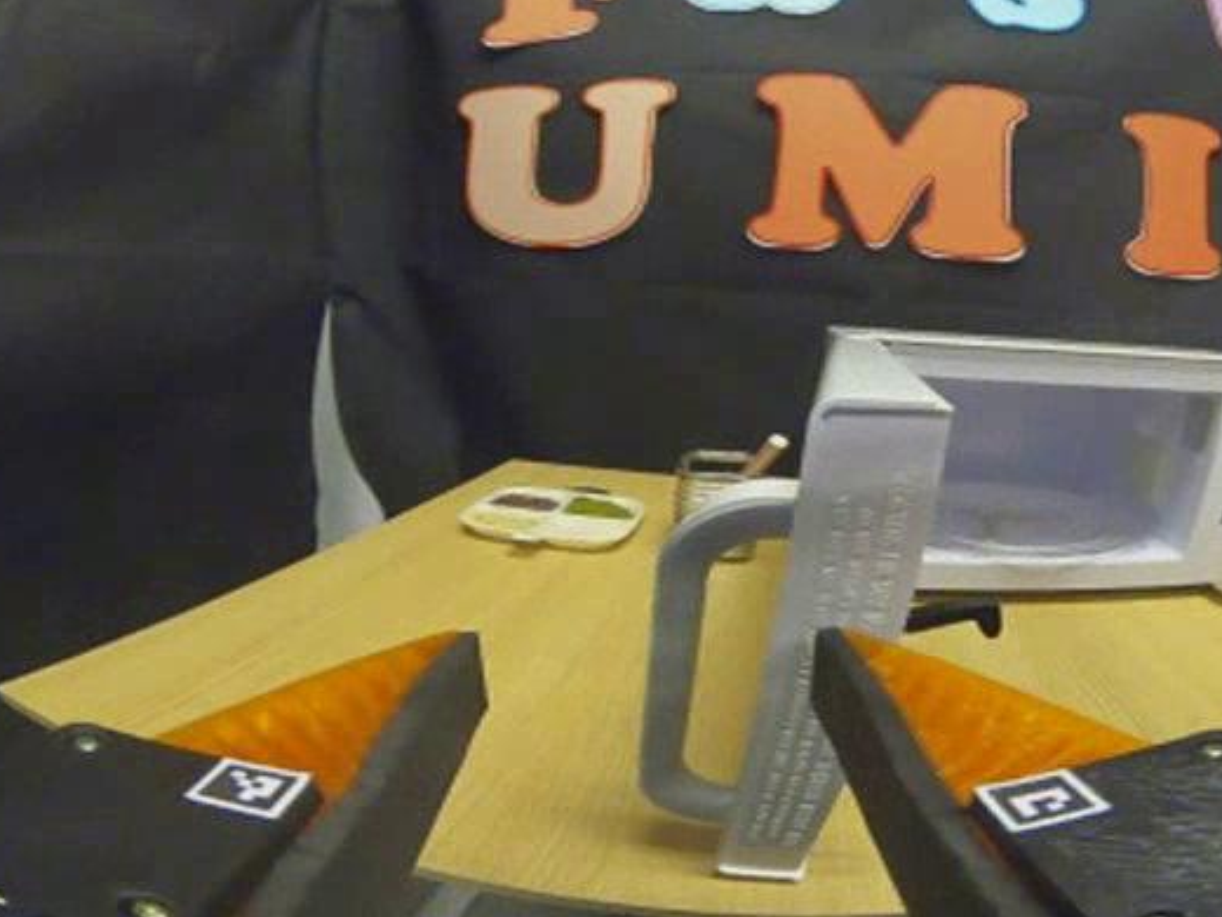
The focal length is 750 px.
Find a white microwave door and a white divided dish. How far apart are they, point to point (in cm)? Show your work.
White microwave door: at (844, 593), depth ≈ 18.8 cm
White divided dish: at (544, 516), depth ≈ 74.1 cm
Difference in the image plane ≈ 19.5 cm
Depth difference = 74.1 - 18.8 = 55.3 cm
Distance = √(difference in the image plane² + depth difference²) = √(19.5² + 55.3²) = 58.6 cm
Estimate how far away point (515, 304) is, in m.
1.104
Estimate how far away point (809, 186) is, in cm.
98.7
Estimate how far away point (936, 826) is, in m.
0.072
